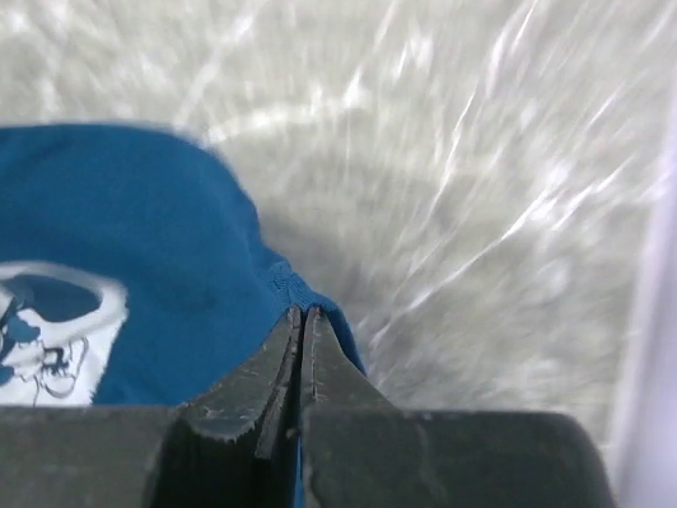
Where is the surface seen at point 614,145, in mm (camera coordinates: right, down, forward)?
(218, -86, 401)

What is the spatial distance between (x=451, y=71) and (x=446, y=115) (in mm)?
39

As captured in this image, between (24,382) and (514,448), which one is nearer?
(514,448)

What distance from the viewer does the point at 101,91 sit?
435mm

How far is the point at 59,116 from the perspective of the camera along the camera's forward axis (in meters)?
0.432

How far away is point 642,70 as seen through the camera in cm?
41.1

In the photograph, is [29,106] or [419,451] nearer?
[419,451]

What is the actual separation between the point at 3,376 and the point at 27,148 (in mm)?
187

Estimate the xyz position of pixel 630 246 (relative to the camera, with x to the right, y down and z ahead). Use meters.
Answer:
(0.223, -0.006, 0.387)

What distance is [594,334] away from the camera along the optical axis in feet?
1.237

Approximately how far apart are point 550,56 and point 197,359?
1.231 ft

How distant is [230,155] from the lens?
41.7 cm

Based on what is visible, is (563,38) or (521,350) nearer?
(521,350)

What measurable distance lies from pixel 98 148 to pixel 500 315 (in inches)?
13.84

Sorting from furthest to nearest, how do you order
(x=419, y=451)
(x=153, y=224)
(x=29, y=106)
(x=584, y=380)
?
(x=29, y=106), (x=153, y=224), (x=584, y=380), (x=419, y=451)

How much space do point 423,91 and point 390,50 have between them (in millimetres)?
47

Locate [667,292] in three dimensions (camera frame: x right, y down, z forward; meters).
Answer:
(0.246, 0.029, 0.379)

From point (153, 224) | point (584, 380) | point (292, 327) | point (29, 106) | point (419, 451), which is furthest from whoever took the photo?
point (29, 106)

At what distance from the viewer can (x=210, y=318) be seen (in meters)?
0.386

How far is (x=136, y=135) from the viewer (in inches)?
16.30

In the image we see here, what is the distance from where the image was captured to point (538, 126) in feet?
1.335

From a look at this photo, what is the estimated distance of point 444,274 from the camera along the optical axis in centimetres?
39.0
